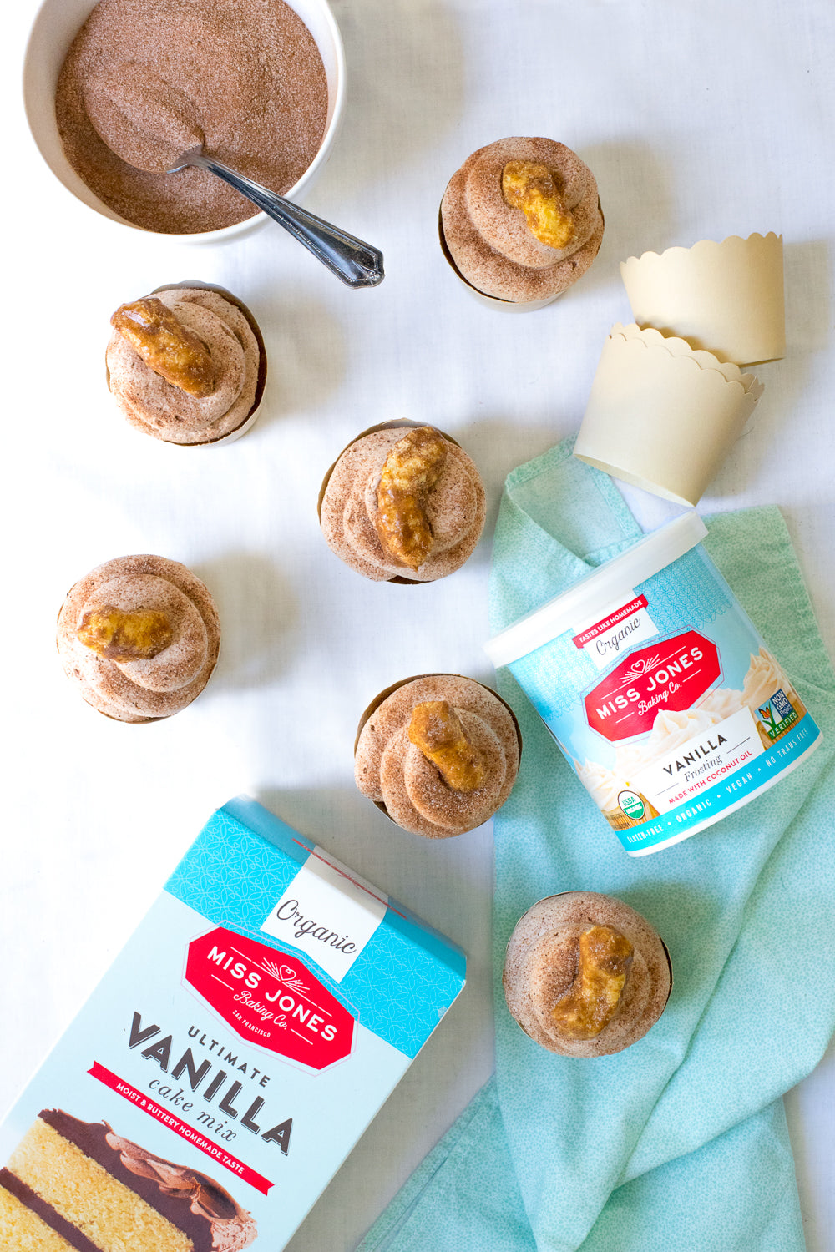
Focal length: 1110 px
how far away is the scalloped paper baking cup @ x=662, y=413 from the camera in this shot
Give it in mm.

~448 mm

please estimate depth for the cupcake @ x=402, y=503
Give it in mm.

~425 mm

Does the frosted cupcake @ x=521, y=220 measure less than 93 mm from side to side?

Yes

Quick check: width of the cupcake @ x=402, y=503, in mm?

~66 mm

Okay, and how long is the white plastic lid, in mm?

~96 mm

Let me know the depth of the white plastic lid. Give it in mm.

~420 mm

